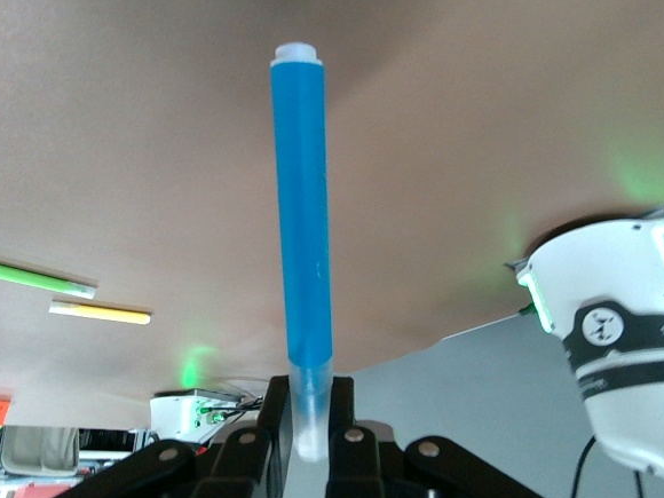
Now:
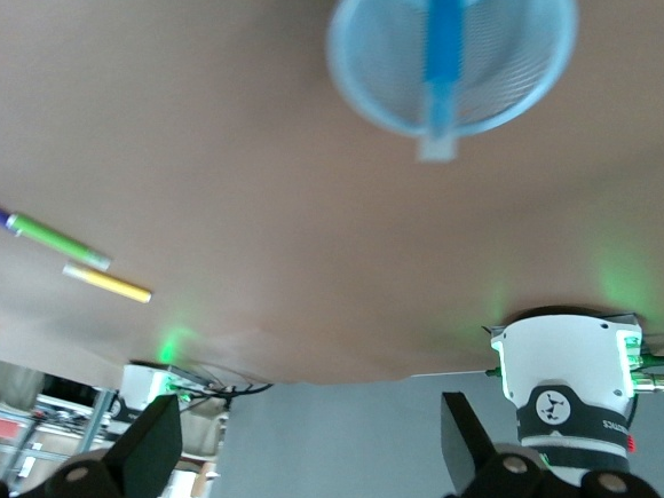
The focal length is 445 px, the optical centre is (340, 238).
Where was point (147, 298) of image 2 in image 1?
[146, 320]
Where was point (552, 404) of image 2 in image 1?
[600, 324]
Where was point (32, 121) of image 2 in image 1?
out of view
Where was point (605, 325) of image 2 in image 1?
[637, 226]
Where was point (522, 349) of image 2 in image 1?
[553, 274]
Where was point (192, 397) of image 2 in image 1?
[226, 416]
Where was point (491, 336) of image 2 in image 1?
[516, 271]
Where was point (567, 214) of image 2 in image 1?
[571, 101]
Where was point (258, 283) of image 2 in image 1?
[255, 274]
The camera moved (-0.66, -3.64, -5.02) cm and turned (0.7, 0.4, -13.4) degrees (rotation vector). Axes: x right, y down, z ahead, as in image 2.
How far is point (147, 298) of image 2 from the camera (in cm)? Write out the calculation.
Match in image 1: (146, 320)
Lens distortion: small
Without the rotation = (146, 320) rotated by (-0.7, -0.4, 13.4) degrees = (128, 278)
Disparity in y = 278 − 298 = -20 px
Pixels from centre = 278 − 238 = 40 px
Depth = (focal length × move down − pixels from centre × move ahead) ÷ disparity = (445 × (-3.64) − 40 × (-5.02)) ÷ (-20) = (-1619.8 − (-200.8)) ÷ (-20) = -1419 ÷ (-20) = 71.0 cm
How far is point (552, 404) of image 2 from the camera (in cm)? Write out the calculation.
Match in image 1: (600, 324)
Lens distortion: small
Without the rotation = (600, 324) rotated by (-0.7, -0.4, 13.4) degrees = (569, 387)
Disparity in x = 569 − 552 = 17 px
Pixels from centre = 569 − 340 = 229 px
Depth = (focal length × move right − pixels from centre × move ahead) ÷ disparity = (445 × (-0.66) − 229 × (-5.02)) ÷ 17 = (-293.7 − (-1149.58)) ÷ 17 = 855.88 ÷ 17 = 50.3 cm
